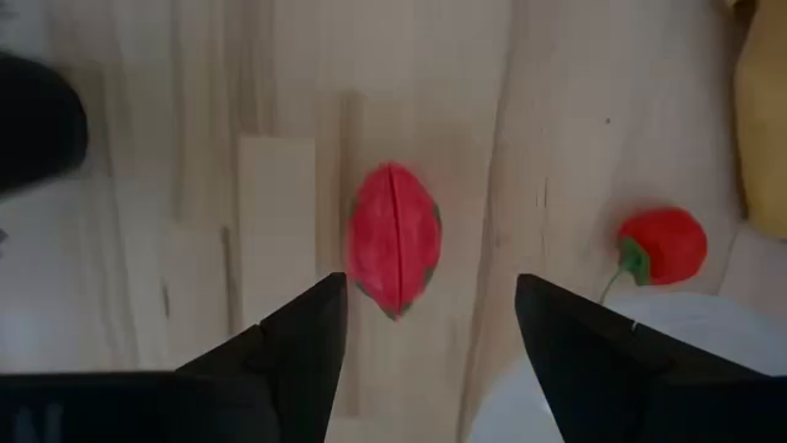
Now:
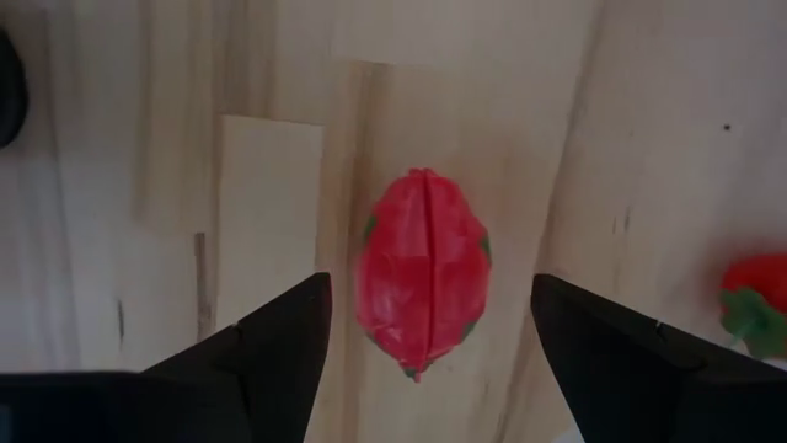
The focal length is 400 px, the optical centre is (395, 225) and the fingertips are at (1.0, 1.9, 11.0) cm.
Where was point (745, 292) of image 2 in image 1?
[627, 238]
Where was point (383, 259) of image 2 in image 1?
[363, 232]
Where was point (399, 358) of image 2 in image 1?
[381, 304]
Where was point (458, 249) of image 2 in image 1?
[416, 219]
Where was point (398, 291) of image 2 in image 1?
[375, 254]
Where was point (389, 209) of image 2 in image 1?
[365, 196]
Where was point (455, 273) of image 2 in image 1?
[415, 237]
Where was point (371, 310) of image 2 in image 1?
[359, 266]
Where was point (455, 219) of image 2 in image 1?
[412, 198]
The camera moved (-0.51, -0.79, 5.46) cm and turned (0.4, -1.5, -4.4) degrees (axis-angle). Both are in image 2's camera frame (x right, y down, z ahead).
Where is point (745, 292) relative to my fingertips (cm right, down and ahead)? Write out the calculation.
In image 1: (627, 238)
Lens distortion: small
With the camera's turn undone = (627, 238) rotated by (-0.4, 1.5, 4.4) degrees = (639, 259)
Parallax in x = 639 - 745 = -106 px
Pixels from centre = 639 - 395 = 244 px
Depth = (focal length * move right - pixels from centre * move ahead) / parallax = (400 * (-0.51) - 244 * 5.46) / (-106) = (-204 - 1332.24) / (-106) = -1536.24 / (-106) = 14.5 cm
Right of the camera: about 12.9 cm
Down from the camera: about 2.5 cm
Offset = (right, down, depth) - fingertips = (12.9, 2.5, 14.5) - (1.0, 1.9, 11.0) = (11.9, 0.6, 3.5) cm
Is that point where the fingertips would close? no
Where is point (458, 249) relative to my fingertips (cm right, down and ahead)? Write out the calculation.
In image 1: (416, 219)
Lens distortion: small
With the camera's turn undone = (416, 219) rotated by (-0.4, 1.5, 4.4) degrees = (427, 224)
Parallax in x = 427 - 458 = -31 px
Pixels from centre = 427 - 395 = 32 px
Depth = (focal length * move right - pixels from centre * move ahead) / parallax = (400 * (-0.51) - 32 * 5.46) / (-31) = (-204 - 174.72) / (-31) = -378.72 / (-31) = 12.2 cm
Right of the camera = (x - centre x) * depth / focal length = (458 - 395) * 12.2 / 400 = 1.9 cm
Down from the camera = (y - centre y) * depth / focal length = (249 - 225) * 12.2 / 400 = 0.7 cm
Offset = (right, down, depth) - fingertips = (1.9, 0.7, 12.2) - (1.0, 1.9, 11.0) = (0.9, -1.2, 1.2) cm
Is that point where the fingertips would close? no
